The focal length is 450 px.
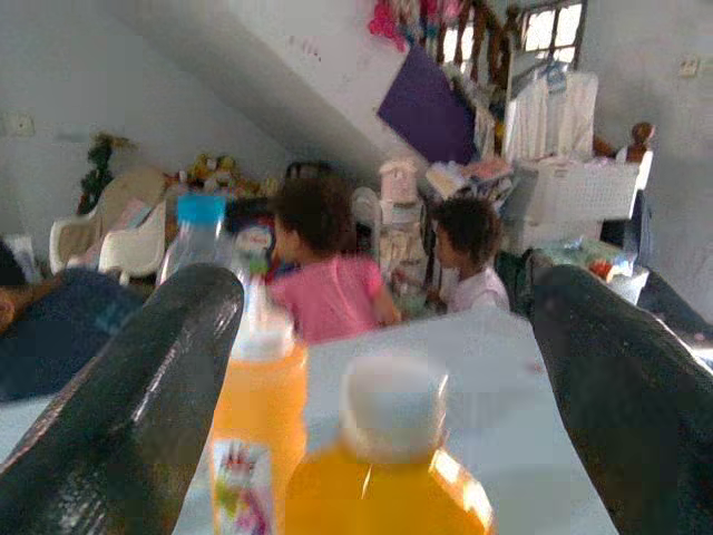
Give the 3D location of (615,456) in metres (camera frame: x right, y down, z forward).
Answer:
(0.042, 0.031, 0.072)

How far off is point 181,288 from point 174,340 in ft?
0.055

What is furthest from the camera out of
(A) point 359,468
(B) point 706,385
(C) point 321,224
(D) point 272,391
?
(C) point 321,224

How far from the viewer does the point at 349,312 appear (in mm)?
1011

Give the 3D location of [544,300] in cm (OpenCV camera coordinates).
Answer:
(3.9, 0.8, 9.3)

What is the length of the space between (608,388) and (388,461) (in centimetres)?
7.0

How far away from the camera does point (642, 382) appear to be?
0.215 ft

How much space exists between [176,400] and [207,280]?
2.7cm

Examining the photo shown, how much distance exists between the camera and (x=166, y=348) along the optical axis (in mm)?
66

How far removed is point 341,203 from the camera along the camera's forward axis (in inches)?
40.23

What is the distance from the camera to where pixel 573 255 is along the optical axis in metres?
1.434

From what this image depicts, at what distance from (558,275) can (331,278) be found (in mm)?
926

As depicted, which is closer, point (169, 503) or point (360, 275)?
point (169, 503)

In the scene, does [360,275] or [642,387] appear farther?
[360,275]

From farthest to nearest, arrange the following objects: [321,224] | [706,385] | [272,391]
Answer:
[321,224], [272,391], [706,385]

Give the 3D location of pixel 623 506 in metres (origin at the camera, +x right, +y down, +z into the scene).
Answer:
(0.043, 0.039, 0.072)

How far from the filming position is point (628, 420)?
6.8cm

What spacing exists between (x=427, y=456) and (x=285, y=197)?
924 mm

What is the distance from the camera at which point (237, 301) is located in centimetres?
9.3

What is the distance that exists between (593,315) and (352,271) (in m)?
0.965

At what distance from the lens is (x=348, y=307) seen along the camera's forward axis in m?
1.012

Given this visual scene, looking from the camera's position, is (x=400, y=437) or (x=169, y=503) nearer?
(x=169, y=503)

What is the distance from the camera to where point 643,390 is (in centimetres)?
6.5
